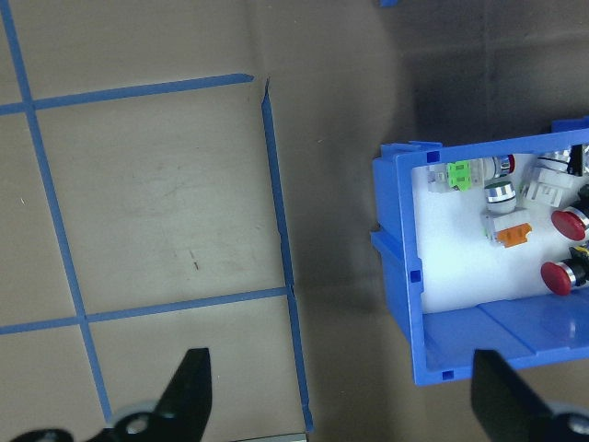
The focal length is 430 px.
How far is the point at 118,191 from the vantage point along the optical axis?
17.96 inches

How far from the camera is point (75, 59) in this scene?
0.43 m

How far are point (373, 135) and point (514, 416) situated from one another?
37.5 centimetres

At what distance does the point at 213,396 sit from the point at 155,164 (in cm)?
28.4

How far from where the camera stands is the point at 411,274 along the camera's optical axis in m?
0.36

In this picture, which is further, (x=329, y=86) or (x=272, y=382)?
(x=272, y=382)

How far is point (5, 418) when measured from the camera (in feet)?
1.67

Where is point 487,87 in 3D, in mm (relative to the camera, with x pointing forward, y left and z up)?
(451, -200, 141)

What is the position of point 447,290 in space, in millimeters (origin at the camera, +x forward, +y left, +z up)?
(475, -167, -77)

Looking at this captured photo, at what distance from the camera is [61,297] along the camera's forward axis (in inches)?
18.85

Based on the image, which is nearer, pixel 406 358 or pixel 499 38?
pixel 499 38

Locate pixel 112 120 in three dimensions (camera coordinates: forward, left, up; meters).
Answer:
(0.440, 0.192, 0.105)

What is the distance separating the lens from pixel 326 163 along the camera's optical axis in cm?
46.0

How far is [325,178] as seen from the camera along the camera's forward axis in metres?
0.46

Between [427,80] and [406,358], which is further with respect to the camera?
[406,358]

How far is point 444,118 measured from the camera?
0.46 metres

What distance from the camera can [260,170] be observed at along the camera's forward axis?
1.505 feet

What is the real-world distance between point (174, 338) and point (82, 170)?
8.37 inches

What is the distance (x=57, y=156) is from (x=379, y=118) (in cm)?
34.1

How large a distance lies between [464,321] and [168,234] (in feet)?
1.08

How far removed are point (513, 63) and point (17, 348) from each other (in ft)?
2.08
